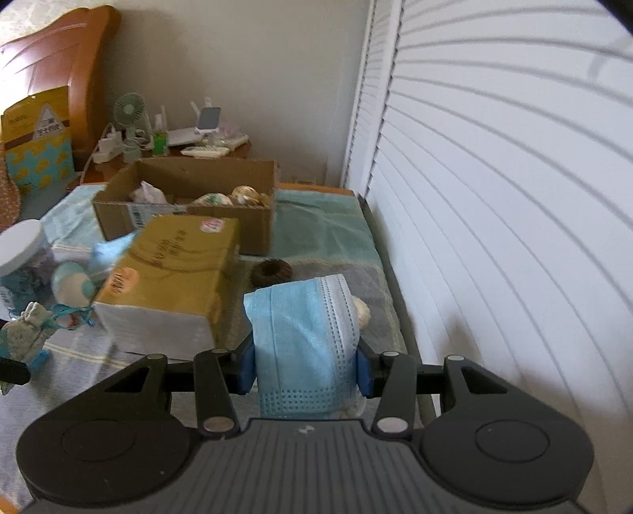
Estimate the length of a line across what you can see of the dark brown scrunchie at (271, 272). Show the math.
Physical size ≈ 4.2 cm
Edges: (250, 277), (291, 267)
Apparent size = sqrt((291 - 250)^2 + (277 - 267)^2) = 42 px
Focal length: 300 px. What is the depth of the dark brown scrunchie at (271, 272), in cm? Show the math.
Distance = focal length * physical size / apparent size = 300 * 4.2 / 42 = 30.0 cm
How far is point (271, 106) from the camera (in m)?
0.872
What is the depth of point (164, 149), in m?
0.749
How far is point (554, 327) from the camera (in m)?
0.108
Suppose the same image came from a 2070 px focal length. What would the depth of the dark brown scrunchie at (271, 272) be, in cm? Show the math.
Distance = focal length * physical size / apparent size = 2070 * 4.2 / 42 = 207.0 cm
